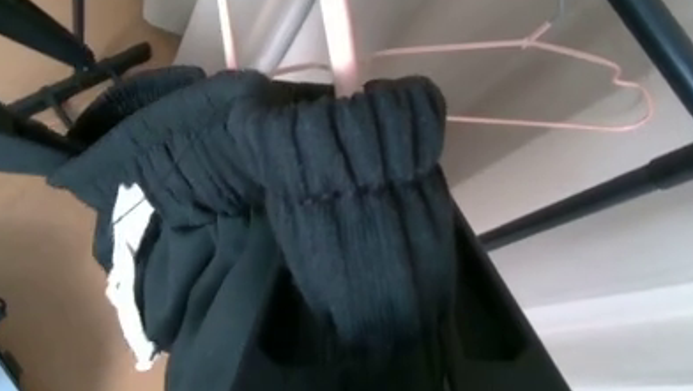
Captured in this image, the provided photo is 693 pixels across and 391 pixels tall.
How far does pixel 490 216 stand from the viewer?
36.28 inches

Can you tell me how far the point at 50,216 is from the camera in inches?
47.64

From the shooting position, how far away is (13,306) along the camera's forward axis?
1137 mm

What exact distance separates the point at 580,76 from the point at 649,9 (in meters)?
0.354

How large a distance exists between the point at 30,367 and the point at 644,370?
1.131 meters

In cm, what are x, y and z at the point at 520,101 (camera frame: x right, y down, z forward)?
(23.0, -12.4, 76.2)

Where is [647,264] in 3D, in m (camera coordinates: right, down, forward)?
(0.386, 0.089, 0.734)

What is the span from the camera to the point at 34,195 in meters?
1.209

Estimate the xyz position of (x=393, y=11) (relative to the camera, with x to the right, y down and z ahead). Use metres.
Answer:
(0.066, -0.266, 0.828)

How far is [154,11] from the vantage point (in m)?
1.326

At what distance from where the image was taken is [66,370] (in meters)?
1.147

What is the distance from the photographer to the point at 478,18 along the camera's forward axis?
725 millimetres

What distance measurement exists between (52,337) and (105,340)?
106 mm

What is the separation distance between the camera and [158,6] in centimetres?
129.6

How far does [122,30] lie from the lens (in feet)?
4.446
